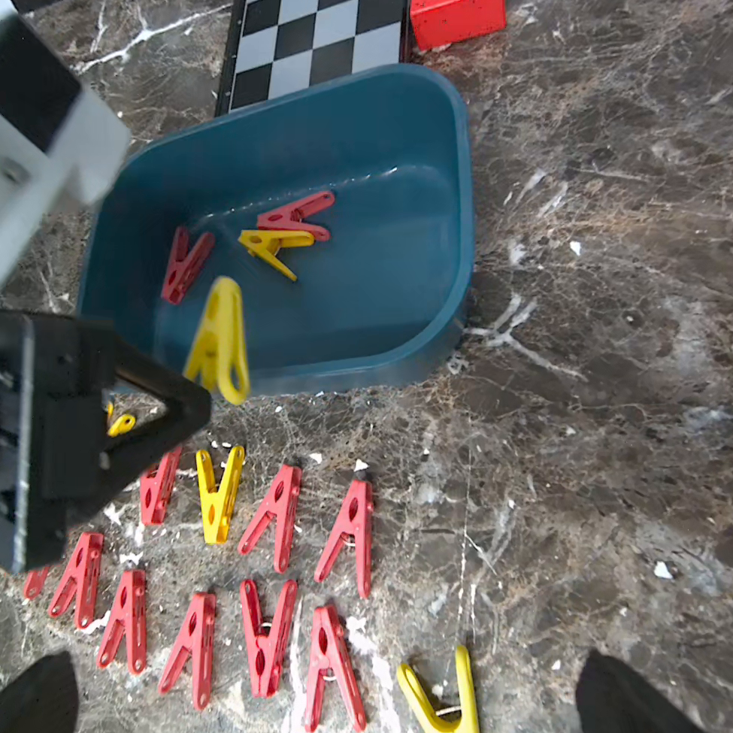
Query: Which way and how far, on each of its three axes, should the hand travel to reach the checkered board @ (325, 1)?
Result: Roughly 0.1 in left, 6.2 in up and 15.0 in forward.
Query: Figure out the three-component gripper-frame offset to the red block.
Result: The red block is 3.3 in right, 5.9 in up and 13.0 in forward.
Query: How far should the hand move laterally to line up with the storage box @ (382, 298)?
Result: About 1.4 in right.
